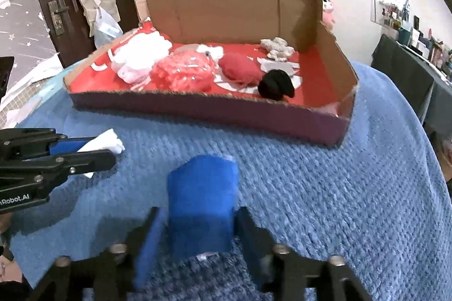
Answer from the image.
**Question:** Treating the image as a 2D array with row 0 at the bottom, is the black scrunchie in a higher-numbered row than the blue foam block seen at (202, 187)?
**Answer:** yes

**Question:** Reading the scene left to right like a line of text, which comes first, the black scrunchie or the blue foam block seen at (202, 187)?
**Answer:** the blue foam block

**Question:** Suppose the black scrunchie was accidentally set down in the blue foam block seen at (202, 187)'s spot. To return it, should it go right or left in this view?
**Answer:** right

